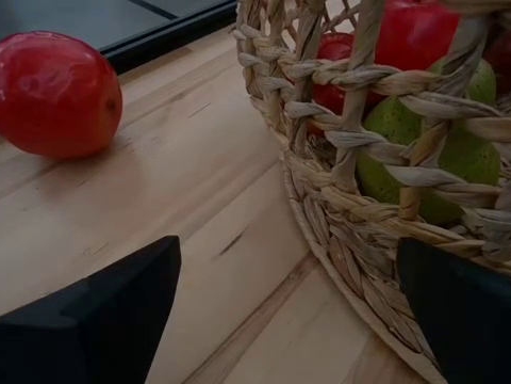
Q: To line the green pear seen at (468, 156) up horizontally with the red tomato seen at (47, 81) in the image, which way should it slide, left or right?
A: left
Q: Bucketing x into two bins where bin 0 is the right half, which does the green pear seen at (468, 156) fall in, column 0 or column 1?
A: column 0
